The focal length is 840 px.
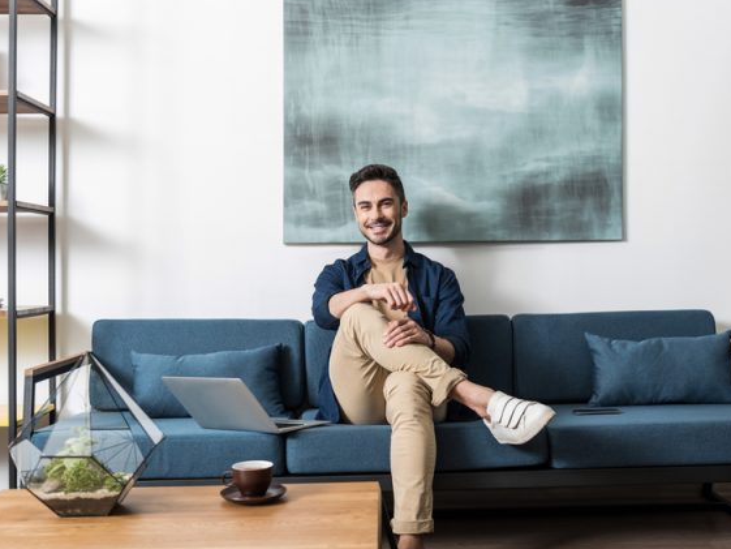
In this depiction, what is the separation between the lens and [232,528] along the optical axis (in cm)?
166

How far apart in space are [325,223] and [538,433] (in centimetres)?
129

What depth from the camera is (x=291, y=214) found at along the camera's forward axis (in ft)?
11.3

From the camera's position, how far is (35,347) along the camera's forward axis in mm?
3470

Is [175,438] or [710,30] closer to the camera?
[175,438]

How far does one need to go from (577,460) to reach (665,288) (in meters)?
1.16

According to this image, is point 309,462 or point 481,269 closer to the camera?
point 309,462

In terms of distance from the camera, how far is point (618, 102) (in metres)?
3.47

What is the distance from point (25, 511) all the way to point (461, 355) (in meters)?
1.56

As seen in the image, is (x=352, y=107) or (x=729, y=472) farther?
(x=352, y=107)

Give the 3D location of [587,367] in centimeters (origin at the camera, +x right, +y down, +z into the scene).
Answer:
(85, 35, 320)

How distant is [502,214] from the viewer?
136 inches

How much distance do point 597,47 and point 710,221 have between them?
0.87 metres

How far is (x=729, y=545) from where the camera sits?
278 cm

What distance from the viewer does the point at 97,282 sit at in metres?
3.48

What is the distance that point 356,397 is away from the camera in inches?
107

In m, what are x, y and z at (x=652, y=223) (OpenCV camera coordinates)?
(1.20, -0.21, 3.50)

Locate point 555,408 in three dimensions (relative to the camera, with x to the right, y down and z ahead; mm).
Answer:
(698, 492, 3073)

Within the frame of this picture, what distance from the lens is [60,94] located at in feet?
11.4

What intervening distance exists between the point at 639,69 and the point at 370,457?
6.65ft

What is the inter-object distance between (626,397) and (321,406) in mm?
1111
